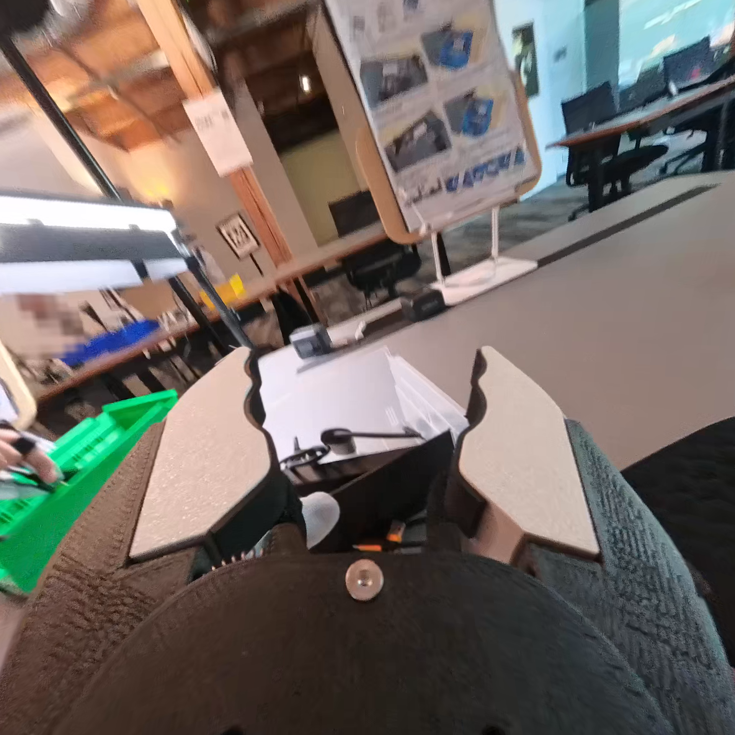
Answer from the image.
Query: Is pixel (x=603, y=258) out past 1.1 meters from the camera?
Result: no
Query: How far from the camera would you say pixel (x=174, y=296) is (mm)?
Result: approximately 1814 millimeters
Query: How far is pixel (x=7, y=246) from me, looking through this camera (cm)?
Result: approximately 40.8 centimeters
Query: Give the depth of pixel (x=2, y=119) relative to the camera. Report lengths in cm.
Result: approximately 313.5 centimeters
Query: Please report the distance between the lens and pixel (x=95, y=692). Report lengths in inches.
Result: approximately 1.5 inches
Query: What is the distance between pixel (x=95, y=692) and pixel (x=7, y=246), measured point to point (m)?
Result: approximately 0.610 meters
